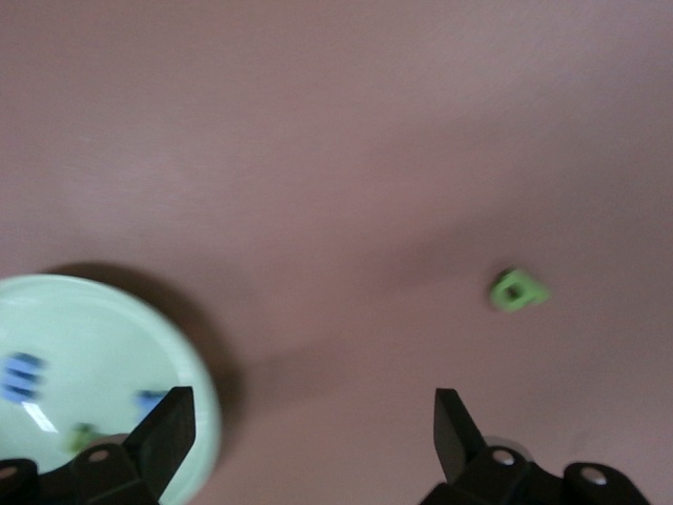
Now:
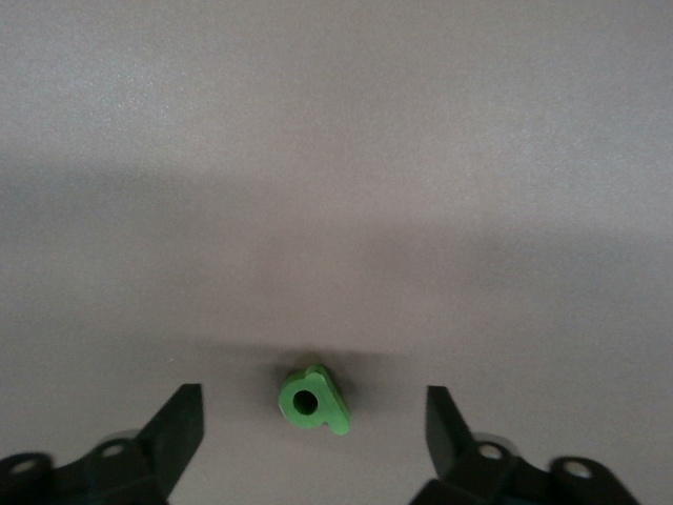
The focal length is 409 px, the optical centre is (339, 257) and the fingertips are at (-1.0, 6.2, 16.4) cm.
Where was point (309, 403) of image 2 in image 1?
[515, 293]
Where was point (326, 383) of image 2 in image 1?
[523, 274]
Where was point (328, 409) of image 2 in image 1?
[531, 290]
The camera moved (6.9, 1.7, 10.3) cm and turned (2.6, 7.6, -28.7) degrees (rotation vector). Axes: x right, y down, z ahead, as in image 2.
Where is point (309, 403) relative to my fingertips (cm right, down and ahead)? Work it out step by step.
In image 1: (515, 293)
Lens distortion: small
With the camera's turn undone = (515, 293) rotated by (-2.6, -7.6, 28.7) degrees = (416, 374)
Parallax in x = 416 - 309 = 107 px
Pixels from centre = 416 - 339 = 77 px
Depth = (focal length × move right - pixels from centre × move ahead) / parallax = (409 × 6.9 - 77 × 10.3) / 107 = (2822.1 - 793.1) / 107 = 2029 / 107 = 19.0 cm
Right of the camera = (x - centre x) × depth / focal length = (309 - 339) × 19.0 / 409 = -1.4 cm
Down from the camera = (y - centre y) × depth / focal length = (403 - 257) × 19.0 / 409 = 6.8 cm
From the fingertips = (right, down, depth) - fingertips = (-1.4, 6.8, 19.0) - (-1.0, 6.2, 16.4) = (-0.4, 0.6, 2.6) cm
Would closing now pinch that exact spot? no
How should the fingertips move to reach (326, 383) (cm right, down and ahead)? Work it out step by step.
In image 1: (523, 274)
Lens distortion: small
With the camera's turn undone = (523, 274) rotated by (-2.6, -7.6, 28.7) degrees = (431, 361)
Parallax in x = 431 - 326 = 105 px
Pixels from centre = 431 - 339 = 92 px
Depth = (focal length × move right - pixels from centre × move ahead) / parallax = (409 × 6.9 - 92 × 10.3) / 105 = (2822.1 - 947.6) / 105 = 1874.5 / 105 = 17.9 cm
Right of the camera = (x - centre x) × depth / focal length = (326 - 339) × 17.9 / 409 = -0.6 cm
Down from the camera = (y - centre y) × depth / focal length = (383 - 257) × 17.9 / 409 = 5.5 cm
From the fingertips = (right, down, depth) - fingertips = (-0.6, 5.5, 17.9) - (-1.0, 6.2, 16.4) = (0.4, -0.7, 1.5) cm
Would closing now pinch that exact spot? maybe
